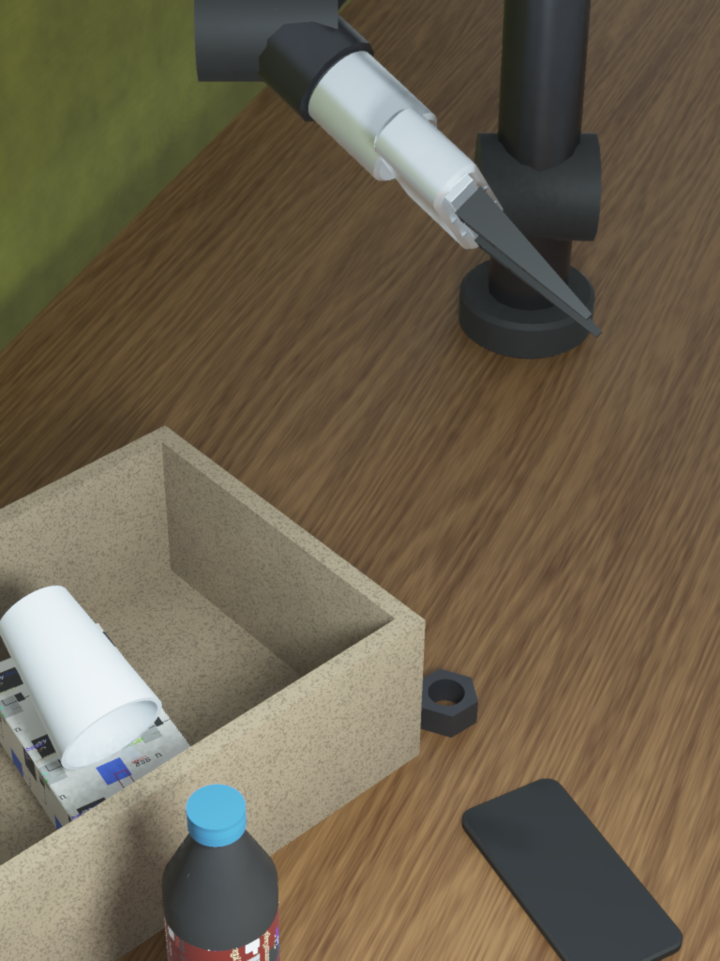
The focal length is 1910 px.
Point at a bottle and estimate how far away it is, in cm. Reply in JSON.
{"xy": [220, 886], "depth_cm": 97.1}
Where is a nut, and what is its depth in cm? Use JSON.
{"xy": [451, 692], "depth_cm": 128.0}
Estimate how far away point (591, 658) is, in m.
1.319
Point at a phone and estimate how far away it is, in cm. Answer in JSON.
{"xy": [569, 877], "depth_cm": 116.2}
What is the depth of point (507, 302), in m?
1.588
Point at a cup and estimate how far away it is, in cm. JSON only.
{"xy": [76, 678], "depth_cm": 114.0}
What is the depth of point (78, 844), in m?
1.038
